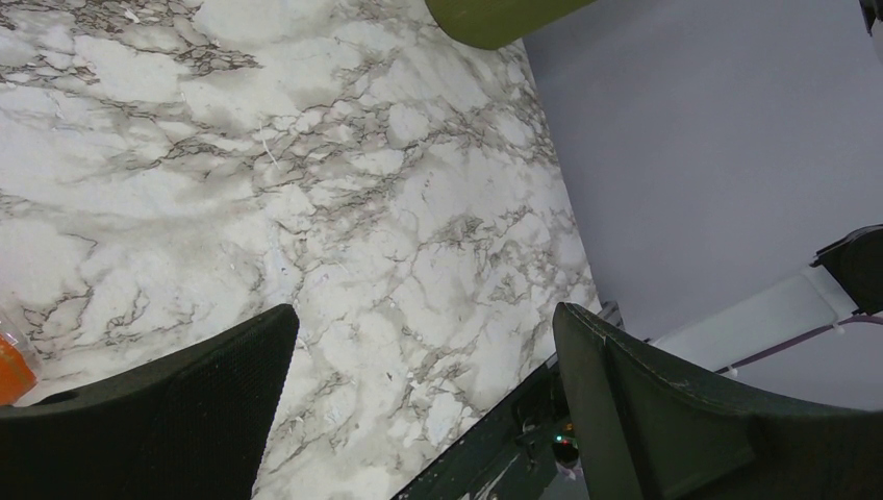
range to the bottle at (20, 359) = 18 cm
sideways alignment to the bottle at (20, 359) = left: 17 cm
